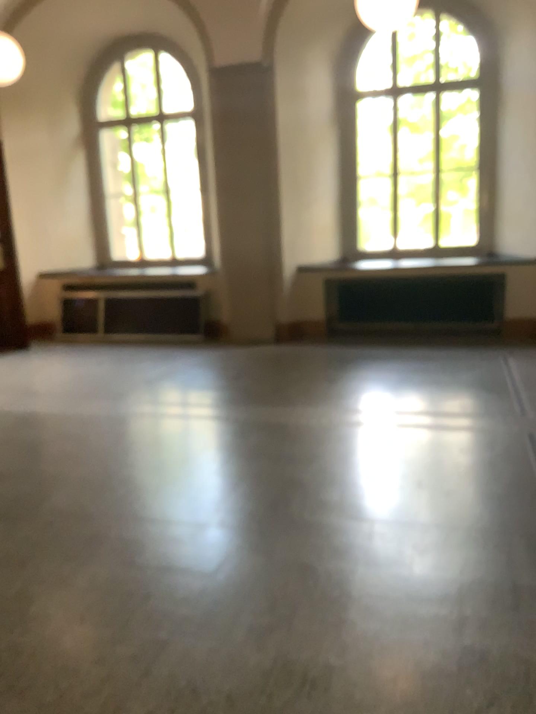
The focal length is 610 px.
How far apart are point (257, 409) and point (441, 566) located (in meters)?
2.39

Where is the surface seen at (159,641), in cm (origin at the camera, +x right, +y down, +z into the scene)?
(-38, 103, 215)

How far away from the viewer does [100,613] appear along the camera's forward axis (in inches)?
91.5

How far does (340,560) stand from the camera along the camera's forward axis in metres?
2.60

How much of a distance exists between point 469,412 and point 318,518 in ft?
6.15

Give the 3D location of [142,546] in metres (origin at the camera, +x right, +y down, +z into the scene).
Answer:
(-0.57, 0.91, 2.80)

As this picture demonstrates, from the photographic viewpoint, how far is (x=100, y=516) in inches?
123

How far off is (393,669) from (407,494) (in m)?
1.31

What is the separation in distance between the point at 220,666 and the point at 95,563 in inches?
35.8

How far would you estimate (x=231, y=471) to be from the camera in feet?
11.9

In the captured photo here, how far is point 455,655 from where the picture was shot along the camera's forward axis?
6.59 ft

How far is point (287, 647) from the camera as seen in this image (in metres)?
2.09

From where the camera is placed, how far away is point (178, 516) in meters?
3.08

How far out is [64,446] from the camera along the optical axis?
416 centimetres

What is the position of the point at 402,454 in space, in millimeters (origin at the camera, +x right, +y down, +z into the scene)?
(822, 642, 3709)

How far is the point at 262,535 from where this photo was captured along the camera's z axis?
2846 mm

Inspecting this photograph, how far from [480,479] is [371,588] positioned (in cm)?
121
